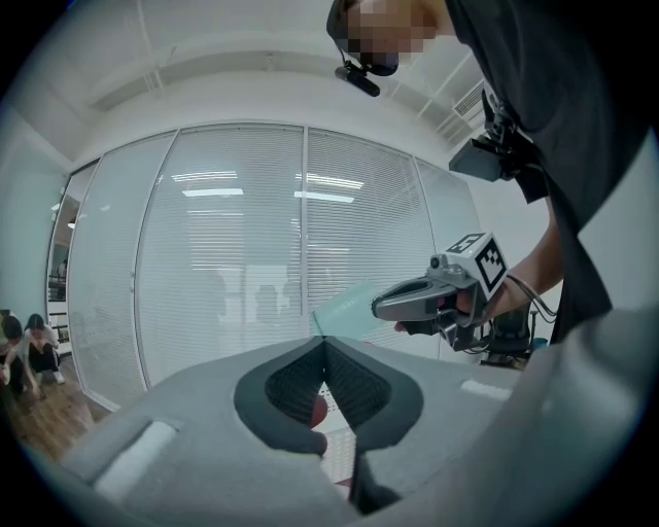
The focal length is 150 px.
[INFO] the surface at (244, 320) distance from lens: 30.6 in
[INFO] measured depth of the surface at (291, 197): 37.3 in
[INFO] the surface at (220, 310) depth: 29.5 in
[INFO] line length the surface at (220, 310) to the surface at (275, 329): 12.9 in
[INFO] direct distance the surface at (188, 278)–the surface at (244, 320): 16.2 in
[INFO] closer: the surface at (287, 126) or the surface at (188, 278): The surface at (188, 278)
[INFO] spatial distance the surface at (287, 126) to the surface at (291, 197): 28.0 in
